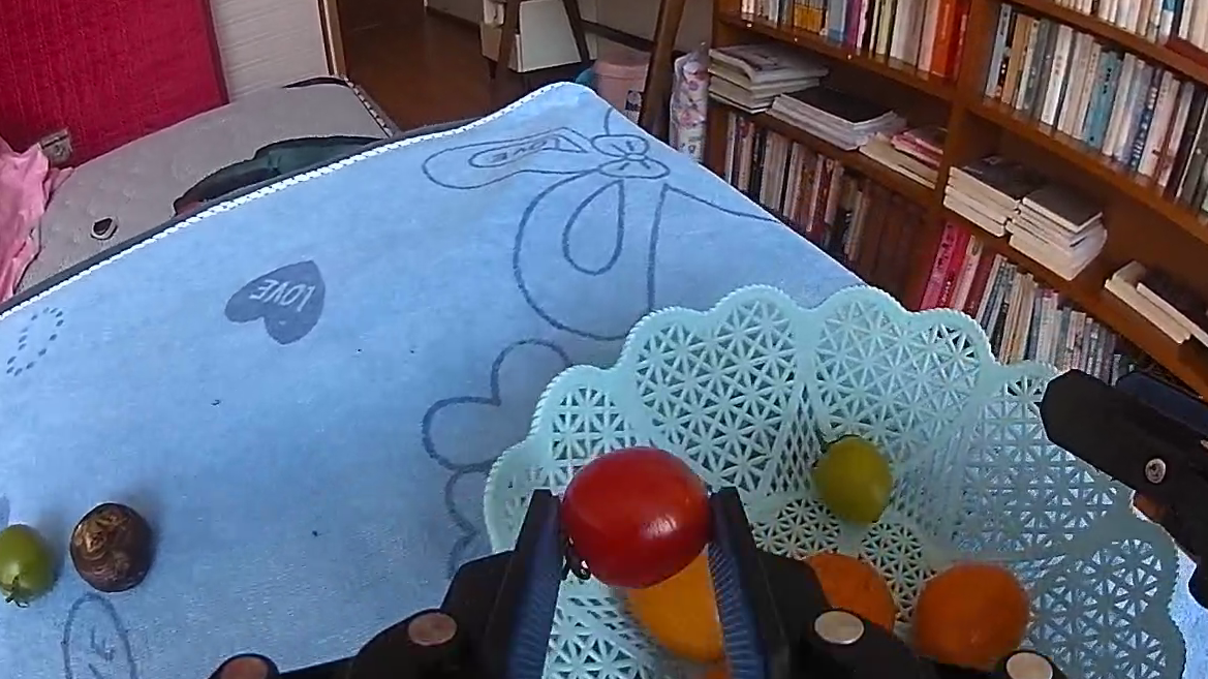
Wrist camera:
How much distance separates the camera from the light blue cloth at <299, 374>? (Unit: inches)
Its depth is about 10.9 inches.
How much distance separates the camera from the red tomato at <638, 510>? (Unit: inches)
Its depth is about 4.4 inches.
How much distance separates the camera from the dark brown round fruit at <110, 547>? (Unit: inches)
Its depth is about 7.0 inches.
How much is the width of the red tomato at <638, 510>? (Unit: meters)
Just about 0.027 meters.
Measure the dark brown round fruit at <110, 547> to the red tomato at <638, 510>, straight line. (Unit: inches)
It comes to 8.8 inches.
